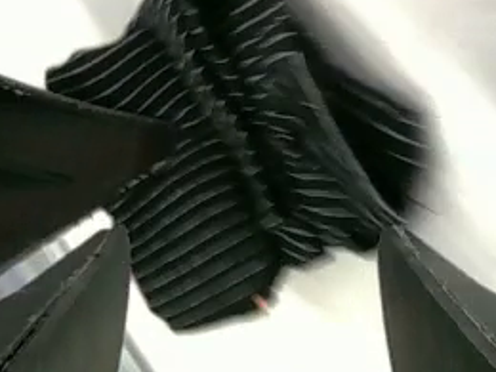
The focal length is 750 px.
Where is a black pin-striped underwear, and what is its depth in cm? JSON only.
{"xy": [296, 163], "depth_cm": 21.9}
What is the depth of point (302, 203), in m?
0.22
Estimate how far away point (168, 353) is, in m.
0.34
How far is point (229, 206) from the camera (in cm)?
23.7
